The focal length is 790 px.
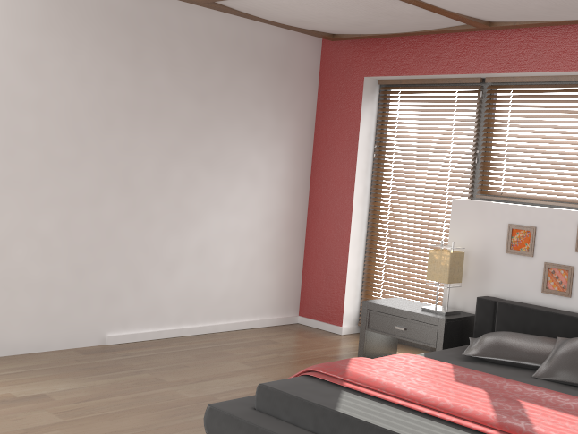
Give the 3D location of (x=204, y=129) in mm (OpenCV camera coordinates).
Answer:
(-629, -653, 5908)

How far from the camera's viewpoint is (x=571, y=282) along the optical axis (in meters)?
5.00

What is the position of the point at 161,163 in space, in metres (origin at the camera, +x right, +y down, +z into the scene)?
(-0.91, -0.38, 5.66)

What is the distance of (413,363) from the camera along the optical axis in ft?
13.8

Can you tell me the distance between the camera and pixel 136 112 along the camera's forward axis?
547 centimetres

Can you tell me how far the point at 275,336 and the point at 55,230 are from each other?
195 centimetres

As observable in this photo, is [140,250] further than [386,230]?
No

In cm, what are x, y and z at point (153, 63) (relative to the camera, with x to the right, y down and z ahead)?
(-94, -107, 553)

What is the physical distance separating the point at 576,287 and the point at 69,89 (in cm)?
347

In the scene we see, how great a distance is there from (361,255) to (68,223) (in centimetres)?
247

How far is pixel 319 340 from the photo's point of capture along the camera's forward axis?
6.20m

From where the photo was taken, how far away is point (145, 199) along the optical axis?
5599mm

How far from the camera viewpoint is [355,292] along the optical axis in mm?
6565

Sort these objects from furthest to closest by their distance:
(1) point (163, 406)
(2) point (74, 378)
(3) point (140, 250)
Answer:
1. (3) point (140, 250)
2. (2) point (74, 378)
3. (1) point (163, 406)

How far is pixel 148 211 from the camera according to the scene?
563 centimetres

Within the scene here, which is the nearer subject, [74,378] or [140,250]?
[74,378]

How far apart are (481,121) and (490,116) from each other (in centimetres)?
11

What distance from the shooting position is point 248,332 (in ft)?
20.6

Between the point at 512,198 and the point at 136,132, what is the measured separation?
8.84 feet

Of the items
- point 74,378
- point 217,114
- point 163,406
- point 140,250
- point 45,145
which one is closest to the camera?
point 163,406

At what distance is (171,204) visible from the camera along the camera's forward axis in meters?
5.76

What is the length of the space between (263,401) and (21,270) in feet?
6.95
